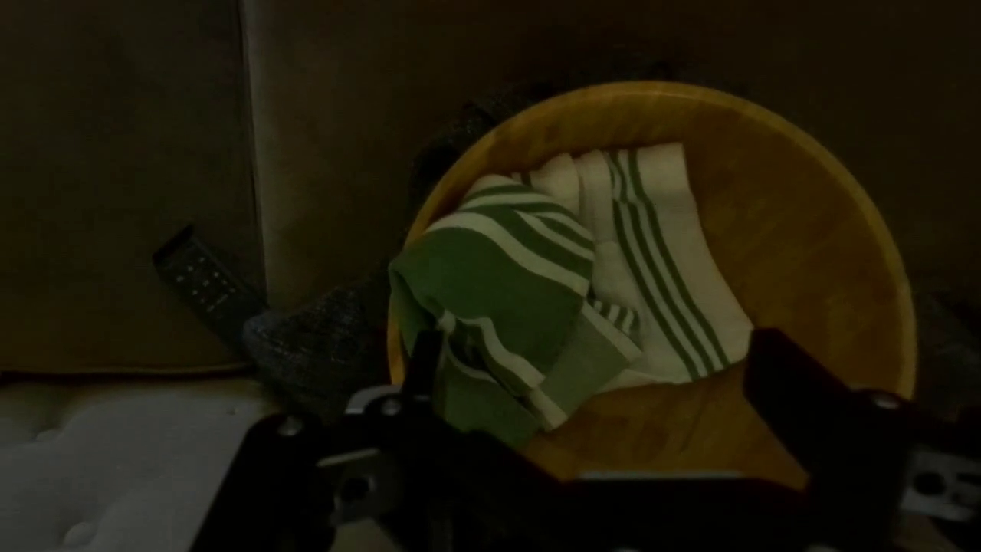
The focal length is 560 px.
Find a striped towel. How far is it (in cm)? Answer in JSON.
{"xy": [492, 274], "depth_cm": 31.1}
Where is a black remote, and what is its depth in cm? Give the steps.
Position in the image: (219, 296)
Edges: (192, 310), (231, 271)
Apparent span = √((231 − 192)² + (310 − 271)²) = 55 px
Real span ≈ 4.8 cm
Depth = focal length × real span / apparent span = 560 × 4.8 / 55 = 48.9 cm
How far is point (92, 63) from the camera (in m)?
0.450
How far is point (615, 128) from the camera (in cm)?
33.8
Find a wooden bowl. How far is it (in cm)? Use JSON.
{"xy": [802, 246], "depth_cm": 34.3}
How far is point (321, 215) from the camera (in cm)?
49.1
